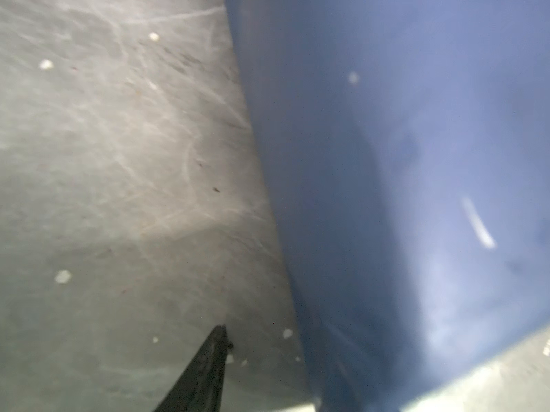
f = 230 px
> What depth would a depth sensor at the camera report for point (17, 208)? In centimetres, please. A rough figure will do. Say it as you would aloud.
eight centimetres
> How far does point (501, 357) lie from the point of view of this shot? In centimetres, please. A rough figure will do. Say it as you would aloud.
thirteen centimetres
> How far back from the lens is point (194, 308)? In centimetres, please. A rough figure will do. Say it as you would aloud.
ten centimetres
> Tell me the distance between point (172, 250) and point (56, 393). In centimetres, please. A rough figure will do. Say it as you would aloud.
six centimetres
